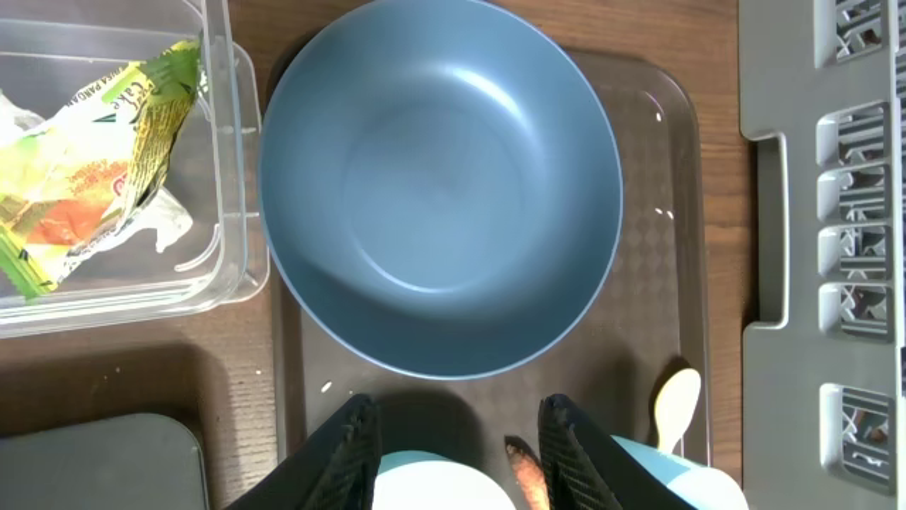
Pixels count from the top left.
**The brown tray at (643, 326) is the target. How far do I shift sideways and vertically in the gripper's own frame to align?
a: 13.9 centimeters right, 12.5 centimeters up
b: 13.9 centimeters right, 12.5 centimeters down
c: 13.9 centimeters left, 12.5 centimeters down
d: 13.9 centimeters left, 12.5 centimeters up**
b

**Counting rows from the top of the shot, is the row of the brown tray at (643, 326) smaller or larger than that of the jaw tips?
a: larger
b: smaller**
b

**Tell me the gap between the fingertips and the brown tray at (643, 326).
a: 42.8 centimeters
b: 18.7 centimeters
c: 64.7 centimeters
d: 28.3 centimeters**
d

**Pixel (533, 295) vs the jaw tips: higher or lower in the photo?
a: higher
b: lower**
a

